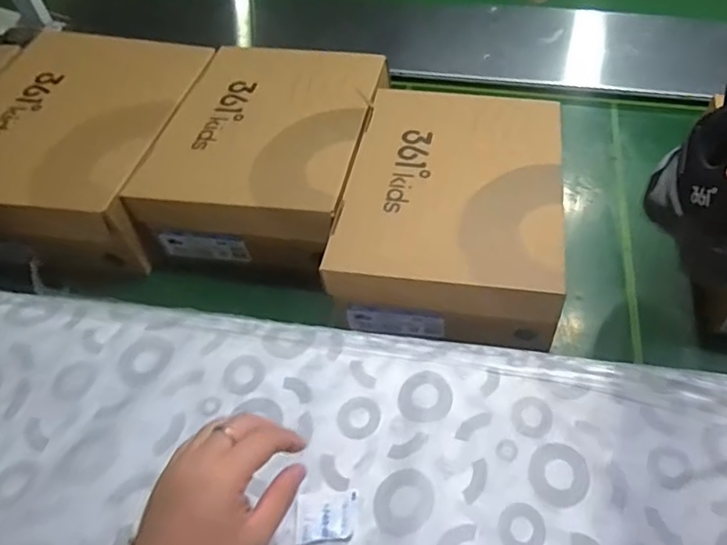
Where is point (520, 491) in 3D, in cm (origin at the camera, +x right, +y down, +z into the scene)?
(12.6, 17.1, 44.0)

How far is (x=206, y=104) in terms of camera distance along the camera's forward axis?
698 millimetres

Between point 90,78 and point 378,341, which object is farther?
point 90,78

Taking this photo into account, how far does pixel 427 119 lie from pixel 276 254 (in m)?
0.278

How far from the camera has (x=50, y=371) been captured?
1.788 feet

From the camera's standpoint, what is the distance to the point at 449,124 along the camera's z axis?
647 millimetres

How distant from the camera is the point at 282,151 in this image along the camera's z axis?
2.124 feet

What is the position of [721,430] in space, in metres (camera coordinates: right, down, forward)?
(0.304, 0.134, 0.443)

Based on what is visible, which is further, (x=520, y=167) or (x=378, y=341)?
(x=520, y=167)

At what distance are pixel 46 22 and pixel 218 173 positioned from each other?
1.827 feet

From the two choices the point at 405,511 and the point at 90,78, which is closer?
the point at 405,511

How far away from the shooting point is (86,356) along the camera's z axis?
0.553 metres

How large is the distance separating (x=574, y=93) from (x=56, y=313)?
0.740 meters

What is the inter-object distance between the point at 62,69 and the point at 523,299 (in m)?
0.627

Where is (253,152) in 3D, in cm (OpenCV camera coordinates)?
(-12.1, -13.9, 65.0)

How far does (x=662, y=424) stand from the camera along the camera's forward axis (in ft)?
1.485

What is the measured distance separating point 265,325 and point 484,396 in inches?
8.77

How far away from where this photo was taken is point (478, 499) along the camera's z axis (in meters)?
0.441

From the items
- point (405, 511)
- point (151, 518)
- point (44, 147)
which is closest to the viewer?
point (151, 518)

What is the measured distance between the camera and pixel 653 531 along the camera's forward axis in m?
0.407

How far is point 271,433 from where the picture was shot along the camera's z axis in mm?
358

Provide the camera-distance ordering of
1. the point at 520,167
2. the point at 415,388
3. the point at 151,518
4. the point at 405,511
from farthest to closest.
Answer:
1. the point at 520,167
2. the point at 415,388
3. the point at 405,511
4. the point at 151,518

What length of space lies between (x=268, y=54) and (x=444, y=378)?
1.600ft
